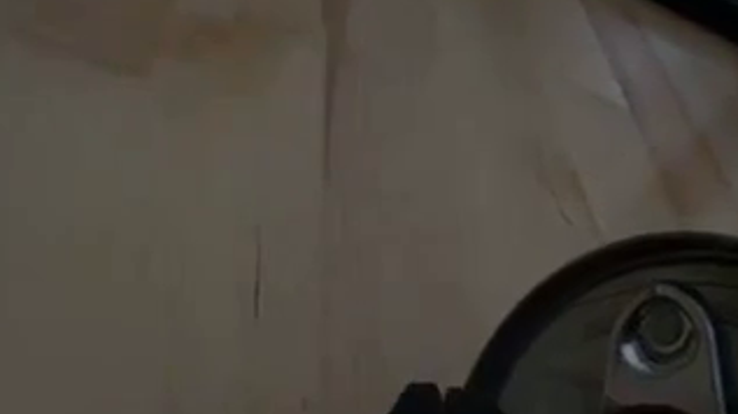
1. What's the as-the-crow-flies distance from the spot at pixel (424, 359) to the spot at pixel (722, 373)? (in millimetres) A rough figure will do. Write numbers in words.
Sixty-nine millimetres
2. depth from camera for the spot at pixel (424, 359)
(in millimetres) A rough figure will do. Write numbers in words.
One hundred sixty millimetres
3. Which has the lower depth value, the spot at pixel (722, 373) or the spot at pixel (173, 387)?
The spot at pixel (722, 373)
4. Give me the range from the camera to the spot at pixel (611, 375). (in millimetres) A rough figure will do. Write numbers in words.
One hundred thirteen millimetres
